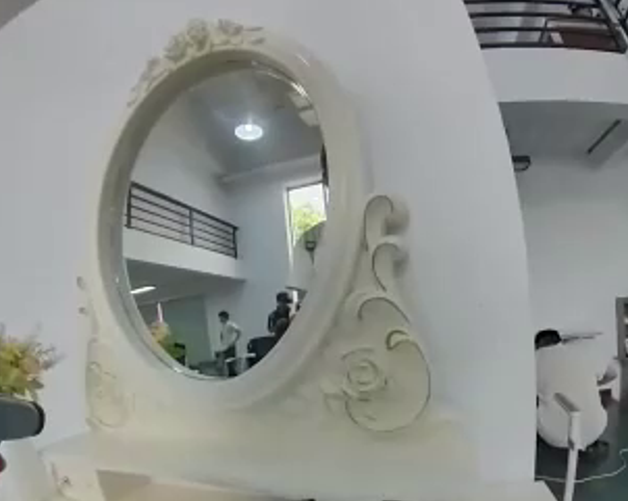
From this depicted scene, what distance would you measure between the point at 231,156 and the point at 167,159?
0.484 ft

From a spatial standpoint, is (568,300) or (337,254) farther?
(568,300)

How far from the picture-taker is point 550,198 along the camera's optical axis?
104.31 inches

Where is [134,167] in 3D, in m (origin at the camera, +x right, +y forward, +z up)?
(-0.358, 0.623, 0.181)

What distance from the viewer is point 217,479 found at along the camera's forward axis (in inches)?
11.76

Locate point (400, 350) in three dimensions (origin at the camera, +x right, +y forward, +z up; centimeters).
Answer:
(10.8, 36.8, -12.1)

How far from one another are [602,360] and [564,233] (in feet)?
4.20

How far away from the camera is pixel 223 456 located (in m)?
0.36

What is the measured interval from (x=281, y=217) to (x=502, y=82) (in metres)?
2.19

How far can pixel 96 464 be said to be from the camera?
0.36 m

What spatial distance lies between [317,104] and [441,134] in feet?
0.59

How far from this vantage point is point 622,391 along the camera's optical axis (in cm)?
197.2

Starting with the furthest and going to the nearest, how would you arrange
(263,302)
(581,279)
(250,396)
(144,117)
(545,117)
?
1. (581,279)
2. (545,117)
3. (144,117)
4. (263,302)
5. (250,396)

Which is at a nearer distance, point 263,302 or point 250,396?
point 250,396

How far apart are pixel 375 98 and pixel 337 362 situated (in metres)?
0.38

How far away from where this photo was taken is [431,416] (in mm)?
339

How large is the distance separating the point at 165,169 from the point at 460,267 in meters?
0.54

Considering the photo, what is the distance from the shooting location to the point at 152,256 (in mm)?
568

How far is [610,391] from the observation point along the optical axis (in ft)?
6.86

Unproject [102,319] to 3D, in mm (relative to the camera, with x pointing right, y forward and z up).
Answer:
(-402, 539, -107)

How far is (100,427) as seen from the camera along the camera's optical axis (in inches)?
20.30

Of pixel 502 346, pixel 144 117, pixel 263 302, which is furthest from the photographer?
pixel 144 117

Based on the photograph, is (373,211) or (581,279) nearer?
(373,211)
